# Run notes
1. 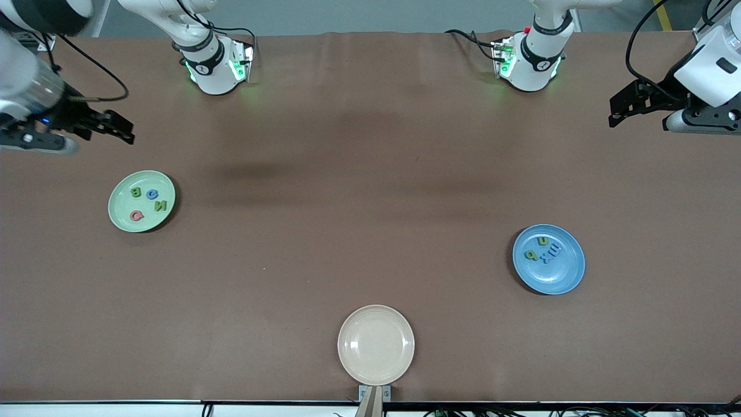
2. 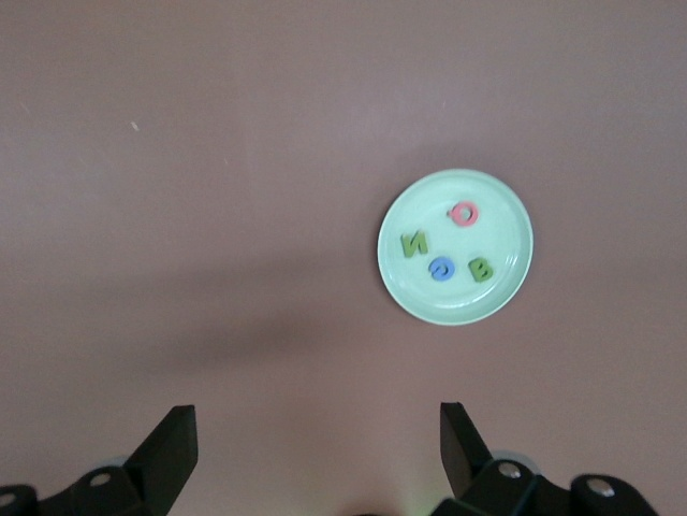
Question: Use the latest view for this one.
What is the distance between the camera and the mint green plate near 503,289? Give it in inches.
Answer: approx. 21.3 inches

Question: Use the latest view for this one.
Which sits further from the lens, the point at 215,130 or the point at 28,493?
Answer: the point at 215,130

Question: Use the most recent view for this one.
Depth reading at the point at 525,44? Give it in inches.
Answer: approx. 19.8 inches

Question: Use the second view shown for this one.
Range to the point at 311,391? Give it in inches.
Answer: approx. 22.9 inches

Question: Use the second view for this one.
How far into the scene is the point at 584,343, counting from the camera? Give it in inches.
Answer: approx. 22.6 inches

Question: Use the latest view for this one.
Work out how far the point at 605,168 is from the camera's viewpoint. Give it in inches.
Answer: approx. 20.9 inches

